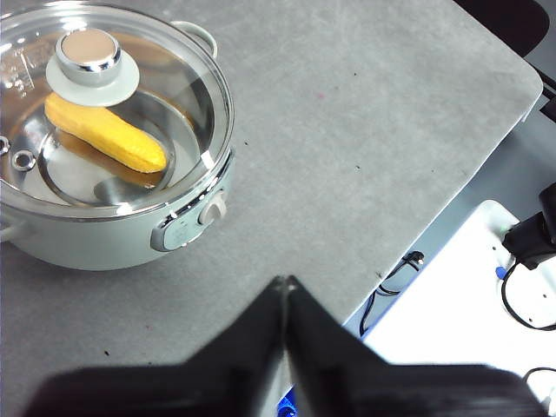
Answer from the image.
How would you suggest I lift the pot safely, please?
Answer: Hold both side handles and keep it level.
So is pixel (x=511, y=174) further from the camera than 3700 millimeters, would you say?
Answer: No
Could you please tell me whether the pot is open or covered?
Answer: Covered
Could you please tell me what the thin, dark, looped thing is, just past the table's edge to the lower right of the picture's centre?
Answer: It looks like a black cable.
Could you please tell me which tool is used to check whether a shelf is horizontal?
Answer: A spirit level
